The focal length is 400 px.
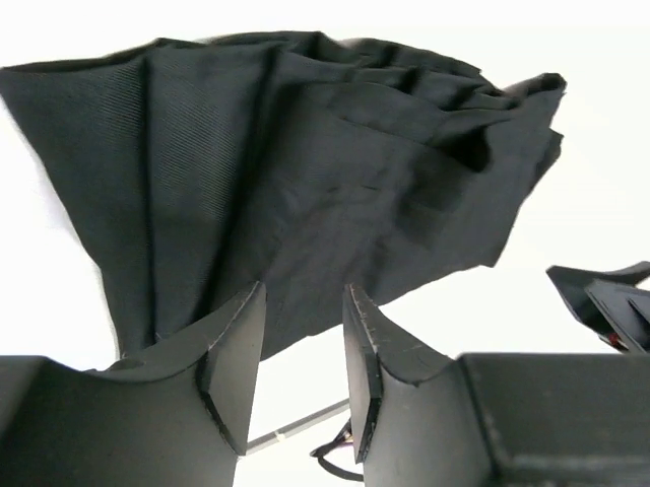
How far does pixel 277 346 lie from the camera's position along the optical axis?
30.6cm

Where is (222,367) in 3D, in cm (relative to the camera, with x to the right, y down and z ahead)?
(-2.1, 2.7, 9.0)

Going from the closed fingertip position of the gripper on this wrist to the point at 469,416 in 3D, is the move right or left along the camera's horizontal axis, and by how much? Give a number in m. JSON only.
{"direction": "right", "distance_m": 0.019}

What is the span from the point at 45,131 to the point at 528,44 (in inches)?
13.17

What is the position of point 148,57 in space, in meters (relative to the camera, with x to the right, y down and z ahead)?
(-0.061, -0.068, 0.142)

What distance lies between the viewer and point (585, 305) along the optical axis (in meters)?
0.448

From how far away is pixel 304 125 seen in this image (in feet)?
0.646

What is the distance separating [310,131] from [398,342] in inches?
5.43

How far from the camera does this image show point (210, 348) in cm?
8.5

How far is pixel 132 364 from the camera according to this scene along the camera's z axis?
0.074m

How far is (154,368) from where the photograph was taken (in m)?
0.071

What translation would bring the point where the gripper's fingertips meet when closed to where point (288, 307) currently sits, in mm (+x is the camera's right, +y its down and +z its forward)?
(-15, 26, 134)

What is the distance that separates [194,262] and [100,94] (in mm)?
98

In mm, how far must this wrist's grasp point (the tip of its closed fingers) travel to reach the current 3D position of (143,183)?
86

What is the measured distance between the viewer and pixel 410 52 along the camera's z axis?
22.5 centimetres

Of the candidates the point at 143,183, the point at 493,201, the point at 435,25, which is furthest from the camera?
the point at 493,201

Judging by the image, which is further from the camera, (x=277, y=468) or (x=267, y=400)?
(x=277, y=468)

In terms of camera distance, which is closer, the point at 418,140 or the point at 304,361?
the point at 418,140

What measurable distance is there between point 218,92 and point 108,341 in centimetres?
14.3

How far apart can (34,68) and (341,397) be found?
49.1 centimetres

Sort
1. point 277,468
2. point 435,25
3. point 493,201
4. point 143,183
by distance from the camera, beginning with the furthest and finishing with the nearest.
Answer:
point 277,468
point 493,201
point 435,25
point 143,183

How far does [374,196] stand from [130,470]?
0.234 meters

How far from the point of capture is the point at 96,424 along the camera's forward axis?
46 mm

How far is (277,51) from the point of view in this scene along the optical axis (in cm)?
17.2

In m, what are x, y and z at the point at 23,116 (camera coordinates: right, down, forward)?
(-0.097, -0.044, 0.131)

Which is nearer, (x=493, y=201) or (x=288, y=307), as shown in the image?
(x=288, y=307)

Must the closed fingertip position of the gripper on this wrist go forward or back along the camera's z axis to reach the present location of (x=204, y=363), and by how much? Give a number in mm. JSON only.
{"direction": "back", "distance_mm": 72}
